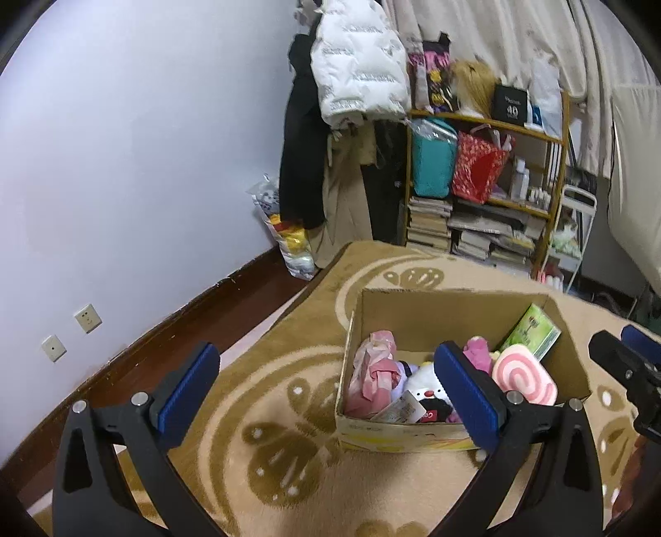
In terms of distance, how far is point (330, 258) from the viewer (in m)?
1.20

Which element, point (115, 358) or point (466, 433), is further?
point (115, 358)

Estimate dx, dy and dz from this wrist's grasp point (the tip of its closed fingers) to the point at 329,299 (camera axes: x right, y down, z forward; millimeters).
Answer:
(6, 18, 321)

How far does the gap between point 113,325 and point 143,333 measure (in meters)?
0.14

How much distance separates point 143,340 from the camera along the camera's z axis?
0.81 meters

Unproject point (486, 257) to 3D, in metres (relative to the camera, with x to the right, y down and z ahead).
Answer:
(0.730, -0.058, 1.002)

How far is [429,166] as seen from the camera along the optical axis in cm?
88.9

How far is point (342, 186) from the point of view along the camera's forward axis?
1.03m

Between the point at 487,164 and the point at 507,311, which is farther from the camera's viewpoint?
the point at 487,164

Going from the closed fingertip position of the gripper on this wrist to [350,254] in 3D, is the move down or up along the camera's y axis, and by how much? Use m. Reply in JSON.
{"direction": "up", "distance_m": 0.076}

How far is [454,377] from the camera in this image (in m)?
0.09

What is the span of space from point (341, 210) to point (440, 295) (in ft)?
2.96

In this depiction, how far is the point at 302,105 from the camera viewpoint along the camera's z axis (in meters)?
0.82

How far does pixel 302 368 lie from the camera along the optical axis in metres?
0.32

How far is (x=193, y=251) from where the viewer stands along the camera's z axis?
0.94m

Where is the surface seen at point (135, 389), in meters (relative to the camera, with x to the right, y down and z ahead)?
(-0.748, 0.469, 0.703)

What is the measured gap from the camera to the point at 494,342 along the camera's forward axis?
10.74 inches

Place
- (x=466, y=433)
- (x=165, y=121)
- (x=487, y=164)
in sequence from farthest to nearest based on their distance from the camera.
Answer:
(x=487, y=164) → (x=165, y=121) → (x=466, y=433)

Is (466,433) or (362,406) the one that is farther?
(362,406)

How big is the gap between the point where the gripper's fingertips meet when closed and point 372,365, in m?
0.12

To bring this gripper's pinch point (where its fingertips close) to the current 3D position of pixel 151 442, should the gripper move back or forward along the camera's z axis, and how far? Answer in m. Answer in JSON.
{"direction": "back", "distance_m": 0.086}

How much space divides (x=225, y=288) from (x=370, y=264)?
81.5 centimetres

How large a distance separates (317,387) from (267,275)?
105.3 centimetres

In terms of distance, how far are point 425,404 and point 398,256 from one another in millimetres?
403

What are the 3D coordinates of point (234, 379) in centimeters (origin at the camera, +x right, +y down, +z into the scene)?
(-12.6, 15.0, 31.0)

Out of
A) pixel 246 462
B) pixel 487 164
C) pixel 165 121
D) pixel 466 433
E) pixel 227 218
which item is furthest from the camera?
pixel 227 218

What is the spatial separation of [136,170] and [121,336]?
2.041 feet
